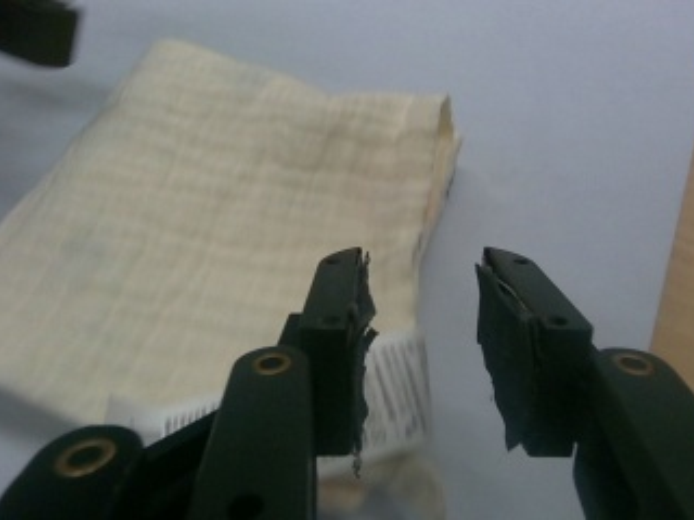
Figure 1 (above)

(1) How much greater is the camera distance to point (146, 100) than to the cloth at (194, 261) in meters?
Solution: 0.047 m
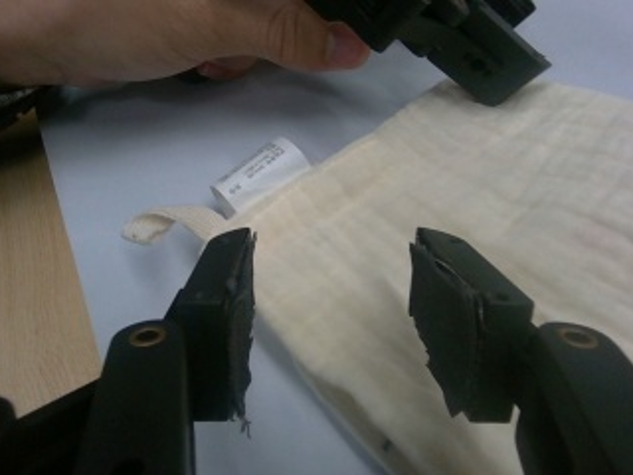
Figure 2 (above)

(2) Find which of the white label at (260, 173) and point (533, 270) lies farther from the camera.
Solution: the white label at (260, 173)
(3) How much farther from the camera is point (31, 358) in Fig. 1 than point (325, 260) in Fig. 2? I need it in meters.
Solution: 0.022 m
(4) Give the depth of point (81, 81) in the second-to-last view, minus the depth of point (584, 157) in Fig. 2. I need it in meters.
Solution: 0.098 m
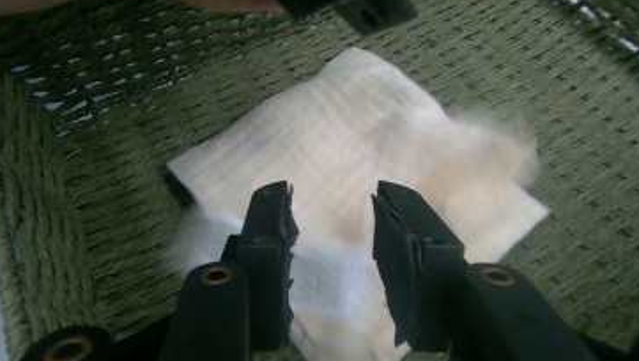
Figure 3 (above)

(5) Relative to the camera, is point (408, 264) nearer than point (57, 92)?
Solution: yes
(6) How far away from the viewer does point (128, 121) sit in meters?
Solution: 0.233 m
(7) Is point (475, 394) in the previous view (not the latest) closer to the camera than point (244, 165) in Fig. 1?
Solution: yes
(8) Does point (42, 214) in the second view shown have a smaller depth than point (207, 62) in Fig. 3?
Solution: yes
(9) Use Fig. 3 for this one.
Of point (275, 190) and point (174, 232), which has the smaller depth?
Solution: point (275, 190)
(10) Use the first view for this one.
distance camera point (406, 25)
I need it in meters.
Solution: 0.263 m
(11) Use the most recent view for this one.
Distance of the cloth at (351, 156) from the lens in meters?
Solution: 0.199 m
